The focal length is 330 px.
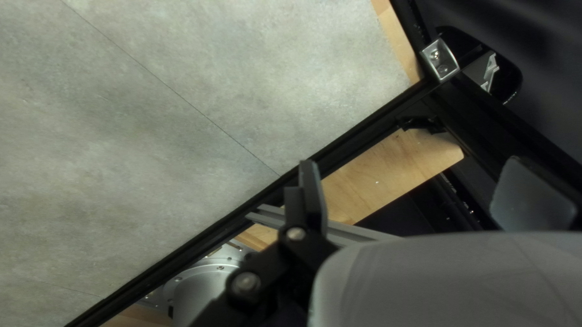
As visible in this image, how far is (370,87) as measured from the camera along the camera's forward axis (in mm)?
294

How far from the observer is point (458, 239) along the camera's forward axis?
0.269ft

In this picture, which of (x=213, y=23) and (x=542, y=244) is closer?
(x=542, y=244)

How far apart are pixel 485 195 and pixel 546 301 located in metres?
0.483

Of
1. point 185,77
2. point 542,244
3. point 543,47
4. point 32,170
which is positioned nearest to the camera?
point 542,244

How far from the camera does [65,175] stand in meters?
0.292

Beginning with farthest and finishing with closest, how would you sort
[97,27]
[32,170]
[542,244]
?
1. [32,170]
2. [97,27]
3. [542,244]

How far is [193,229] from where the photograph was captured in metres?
0.375

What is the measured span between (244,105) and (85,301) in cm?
35.3

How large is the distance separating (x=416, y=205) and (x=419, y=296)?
503mm

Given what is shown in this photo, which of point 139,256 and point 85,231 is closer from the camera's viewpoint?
point 85,231

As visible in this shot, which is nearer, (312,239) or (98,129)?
(312,239)

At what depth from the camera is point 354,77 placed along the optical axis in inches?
11.15

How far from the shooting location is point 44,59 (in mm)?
226

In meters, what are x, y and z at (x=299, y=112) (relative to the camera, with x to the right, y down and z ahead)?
(0.009, -0.048, 0.297)

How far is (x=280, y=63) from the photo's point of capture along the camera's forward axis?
0.858 ft

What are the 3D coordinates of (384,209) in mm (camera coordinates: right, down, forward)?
(153, 70, 524)

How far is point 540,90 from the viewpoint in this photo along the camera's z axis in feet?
1.889

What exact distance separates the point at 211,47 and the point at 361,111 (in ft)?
0.486

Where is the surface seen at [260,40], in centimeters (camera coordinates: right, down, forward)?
(-2.1, -9.5, 24.6)

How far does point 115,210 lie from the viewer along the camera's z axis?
0.332 metres

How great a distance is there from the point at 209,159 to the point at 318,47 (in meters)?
0.143

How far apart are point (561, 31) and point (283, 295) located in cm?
66.7
